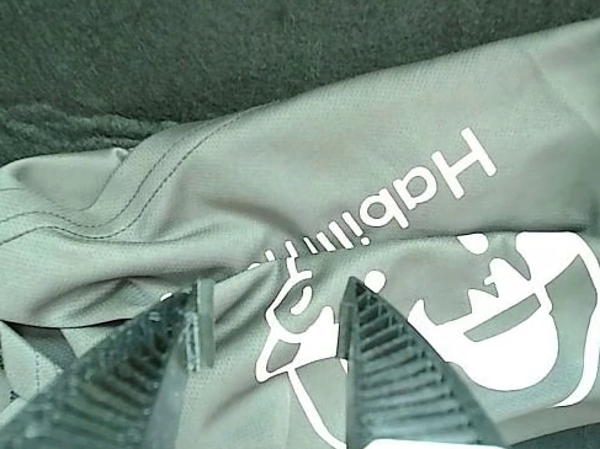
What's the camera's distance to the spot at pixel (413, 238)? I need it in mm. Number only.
209

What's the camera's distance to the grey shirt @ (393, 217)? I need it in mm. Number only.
206

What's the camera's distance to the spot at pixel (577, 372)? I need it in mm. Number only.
220

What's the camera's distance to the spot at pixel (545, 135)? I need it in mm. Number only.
209

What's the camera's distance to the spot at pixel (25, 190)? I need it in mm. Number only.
191

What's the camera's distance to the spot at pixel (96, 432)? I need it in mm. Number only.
83

